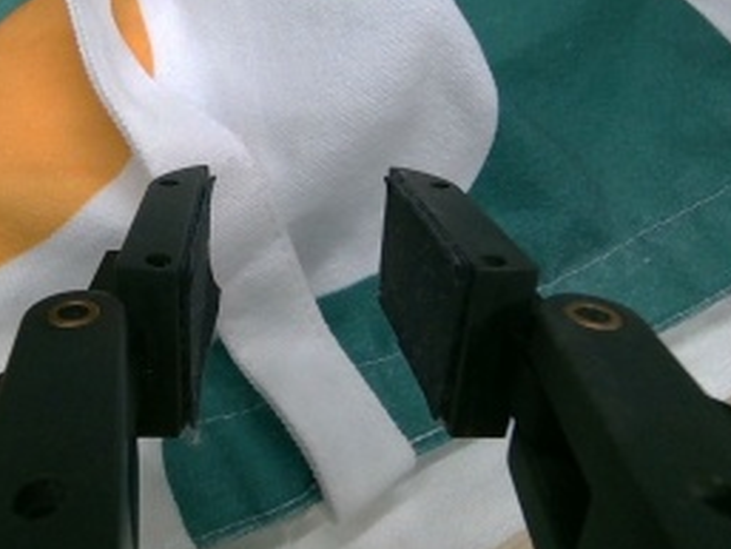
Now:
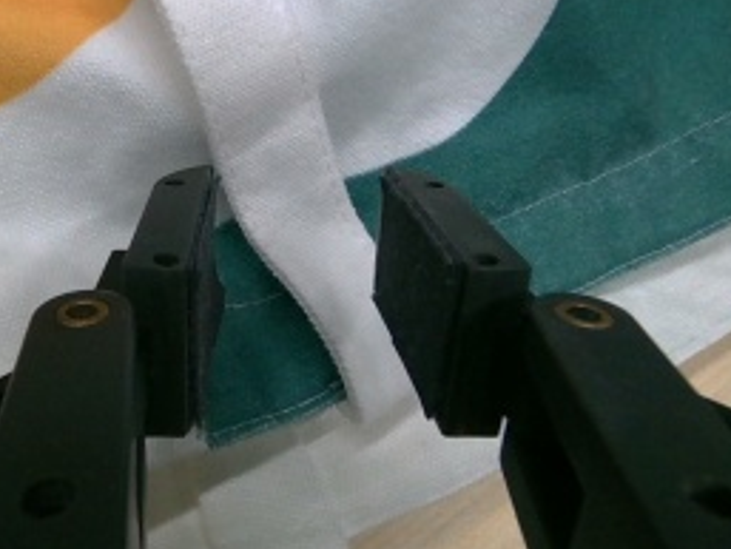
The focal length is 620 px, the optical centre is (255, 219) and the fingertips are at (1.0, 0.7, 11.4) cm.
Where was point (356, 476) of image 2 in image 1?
out of view
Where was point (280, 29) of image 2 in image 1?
[250, 182]
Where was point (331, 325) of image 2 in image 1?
[306, 433]
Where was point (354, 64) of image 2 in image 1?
[317, 203]
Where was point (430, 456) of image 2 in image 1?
out of view
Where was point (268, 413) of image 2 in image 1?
[252, 515]
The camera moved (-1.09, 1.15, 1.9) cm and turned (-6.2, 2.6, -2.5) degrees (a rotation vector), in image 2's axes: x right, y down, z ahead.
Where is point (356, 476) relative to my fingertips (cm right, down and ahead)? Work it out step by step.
In image 1: out of view, so can't triangulate
Depth ≈ 14.5 cm
Right of the camera = (x − centre x) × depth ÷ focal length = (356 − 255) × 14.5 ÷ 620 = 2.4 cm
Down from the camera = (y − centre y) × depth ÷ focal length = (476 − 219) × 14.5 ÷ 620 = 6.0 cm
Offset = (right, down, depth) − fingertips = (2.4, 6.0, 14.5) − (1.0, 0.7, 11.4) = (1.4, 5.3, 3.1) cm
Between the fingers? no
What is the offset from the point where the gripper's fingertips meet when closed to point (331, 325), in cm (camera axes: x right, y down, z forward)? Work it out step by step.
In image 1: (306, 433)
Lens distortion: small
Corrected for the turn = (306, 433) rotated by (6.2, -2.6, 2.5) degrees = (269, 361)
Shift in x = 269 − 331 = -62 px
Pixels from centre = 269 − 255 = 14 px
Depth = (focal length × move right − pixels from centre × move ahead) ÷ shift = (620 × (-1.09) − 14 × 1.9) ÷ (-62) = (-675.8 − 26.6) ÷ (-62) = -702.4 ÷ (-62) = 11.3 cm
Right of the camera = (x − centre x) × depth ÷ focal length = (331 − 255) × 11.3 ÷ 620 = 1.4 cm
Down from the camera = (y − centre y) × depth ÷ focal length = (325 − 219) × 11.3 ÷ 620 = 1.9 cm
Offset = (right, down, depth) − fingertips = (1.4, 1.9, 11.3) − (1.0, 0.7, 11.4) = (0.4, 1.2, -0.1) cm
Between the fingers? maybe
